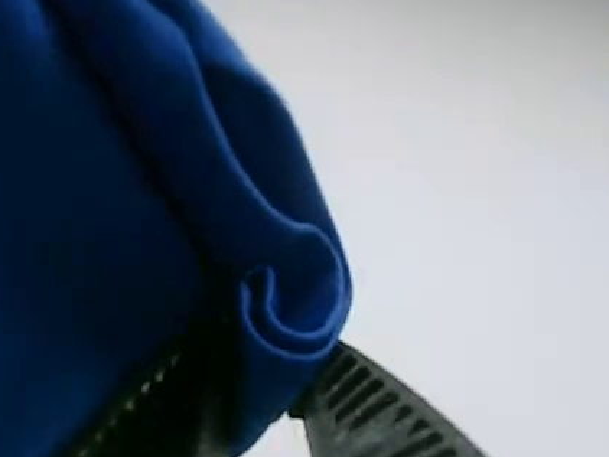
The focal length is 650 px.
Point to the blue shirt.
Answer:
[38,185]

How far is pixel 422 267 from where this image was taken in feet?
1.245

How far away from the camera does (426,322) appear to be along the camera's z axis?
0.370 meters

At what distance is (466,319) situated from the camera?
0.366m

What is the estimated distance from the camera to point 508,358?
1.157ft

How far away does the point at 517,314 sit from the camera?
36.5 cm

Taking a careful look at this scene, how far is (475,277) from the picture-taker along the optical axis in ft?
1.236
